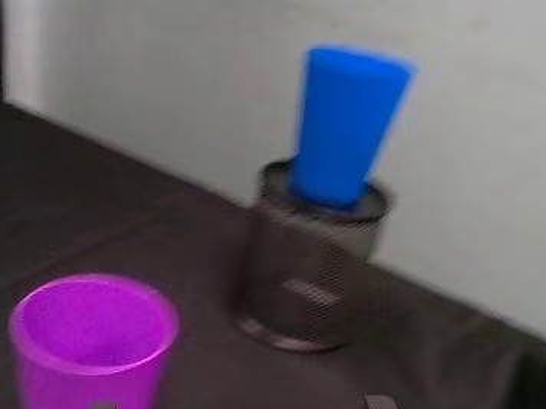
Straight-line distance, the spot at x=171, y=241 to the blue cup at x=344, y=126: 0.192 metres.
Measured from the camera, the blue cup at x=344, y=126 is 0.344 metres away.
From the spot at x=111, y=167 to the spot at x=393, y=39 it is 0.387 metres.
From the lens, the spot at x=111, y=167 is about 0.576 metres away.
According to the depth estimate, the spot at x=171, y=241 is 0.475 metres from the camera.
